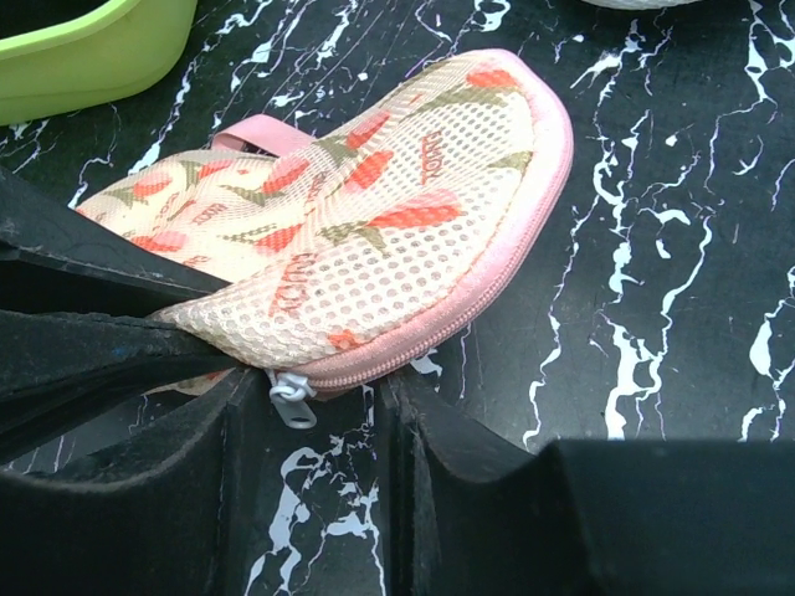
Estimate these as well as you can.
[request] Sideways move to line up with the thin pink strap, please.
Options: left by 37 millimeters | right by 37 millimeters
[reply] left by 37 millimeters
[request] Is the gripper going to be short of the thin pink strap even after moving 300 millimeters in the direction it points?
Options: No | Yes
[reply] No
